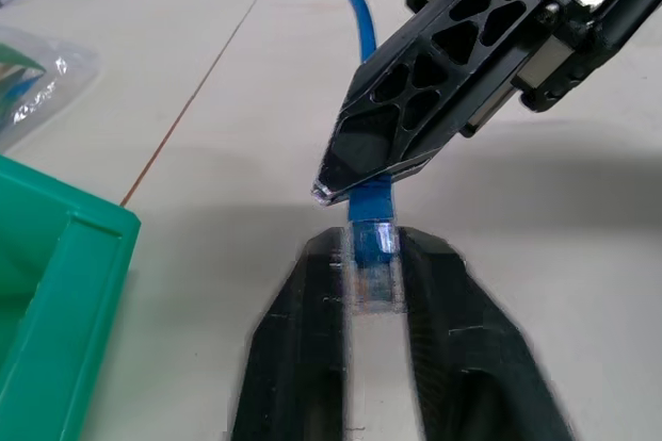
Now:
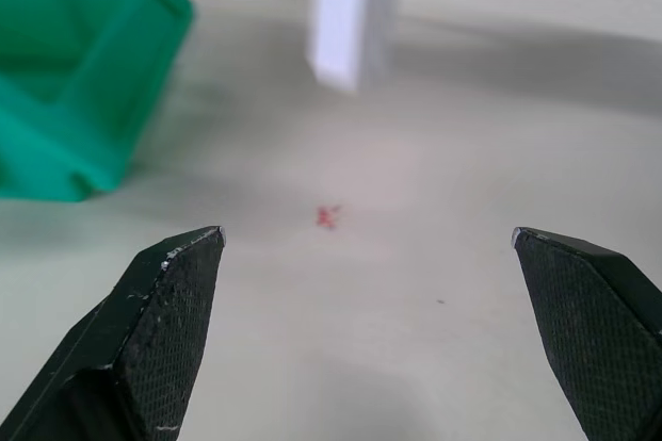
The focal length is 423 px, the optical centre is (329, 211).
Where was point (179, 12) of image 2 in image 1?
[118, 232]
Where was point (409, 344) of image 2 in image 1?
out of view
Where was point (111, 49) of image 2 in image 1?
[44, 317]
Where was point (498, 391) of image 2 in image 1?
out of view
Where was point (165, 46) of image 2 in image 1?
[113, 272]
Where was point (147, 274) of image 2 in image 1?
on the gripper
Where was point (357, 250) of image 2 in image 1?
out of view
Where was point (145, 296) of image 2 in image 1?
on the gripper
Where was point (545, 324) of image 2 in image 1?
on the gripper
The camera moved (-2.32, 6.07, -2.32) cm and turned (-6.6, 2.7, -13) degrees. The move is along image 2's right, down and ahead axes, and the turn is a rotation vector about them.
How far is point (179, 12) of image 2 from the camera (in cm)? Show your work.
In image 1: (118, 232)
Lens distortion: small
Corrected for the turn = (118, 232) rotated by (6.6, -2.7, 13) degrees = (97, 132)
Disparity in y = 132 − 12 = 120 px
Pixels from centre = 132 − 211 = -79 px
Depth = (focal length × move down − pixels from centre × move ahead) / disparity = (423 × 6.07 − (-79) × (-2.32)) / 120 = (2567.61 − 183.28) / 120 = 2384.33 / 120 = 19.9 cm
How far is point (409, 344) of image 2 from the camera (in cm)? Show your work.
In image 1: out of view, so can't triangulate
Estimated depth ≈ 13.5 cm
